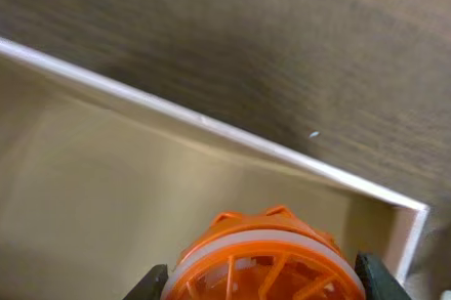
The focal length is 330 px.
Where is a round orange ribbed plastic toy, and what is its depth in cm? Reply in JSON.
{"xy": [252, 289], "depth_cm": 8.0}
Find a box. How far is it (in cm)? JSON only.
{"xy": [79, 174], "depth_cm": 20.4}
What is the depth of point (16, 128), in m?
0.203
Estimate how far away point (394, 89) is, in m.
0.222
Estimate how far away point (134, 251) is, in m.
0.204
